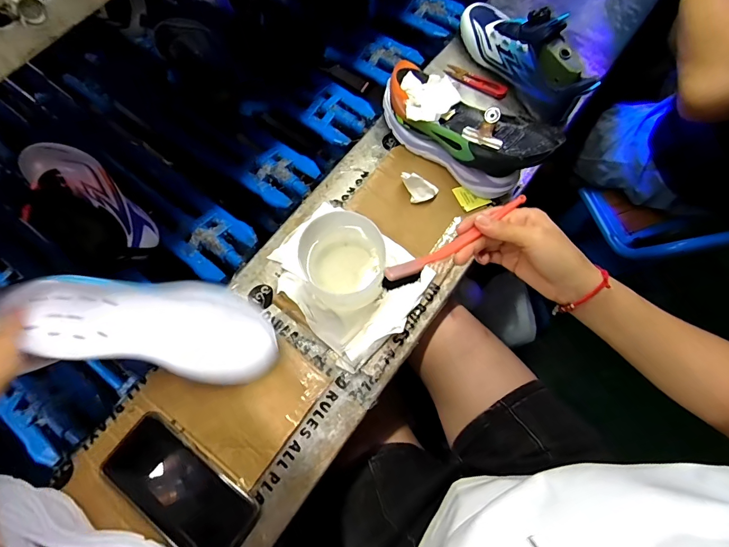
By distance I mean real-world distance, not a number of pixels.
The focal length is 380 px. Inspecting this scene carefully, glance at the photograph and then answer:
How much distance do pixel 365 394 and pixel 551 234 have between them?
0.273 metres

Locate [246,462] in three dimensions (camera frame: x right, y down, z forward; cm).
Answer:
(-12.9, 21.0, 44.2)

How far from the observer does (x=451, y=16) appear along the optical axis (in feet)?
2.213

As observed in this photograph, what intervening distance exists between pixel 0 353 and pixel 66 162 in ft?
1.146

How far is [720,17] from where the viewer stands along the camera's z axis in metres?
0.385

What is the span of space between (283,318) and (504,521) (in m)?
0.322

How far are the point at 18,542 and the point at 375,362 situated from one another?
13.76 inches

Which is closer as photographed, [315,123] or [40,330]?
[40,330]

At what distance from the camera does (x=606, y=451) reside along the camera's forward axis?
1.551 feet

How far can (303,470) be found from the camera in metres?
0.440

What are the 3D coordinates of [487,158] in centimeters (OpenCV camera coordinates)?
(14.9, -13.8, 45.0)

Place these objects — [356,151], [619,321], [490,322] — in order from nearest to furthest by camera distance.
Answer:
1. [619,321]
2. [356,151]
3. [490,322]

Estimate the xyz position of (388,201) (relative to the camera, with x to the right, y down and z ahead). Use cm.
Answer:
(3.4, -9.9, 52.8)

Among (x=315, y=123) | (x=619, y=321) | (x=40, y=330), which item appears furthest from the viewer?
(x=315, y=123)

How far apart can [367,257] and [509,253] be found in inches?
6.83

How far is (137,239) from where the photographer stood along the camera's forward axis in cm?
53.4

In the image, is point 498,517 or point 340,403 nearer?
point 498,517

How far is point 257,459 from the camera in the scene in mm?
442

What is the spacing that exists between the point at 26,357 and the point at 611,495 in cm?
48.9

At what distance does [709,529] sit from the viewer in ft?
0.660

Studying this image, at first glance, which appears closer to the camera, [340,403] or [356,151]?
[340,403]

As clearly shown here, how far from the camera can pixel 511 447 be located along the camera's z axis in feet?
1.564

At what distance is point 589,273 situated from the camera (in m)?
0.334
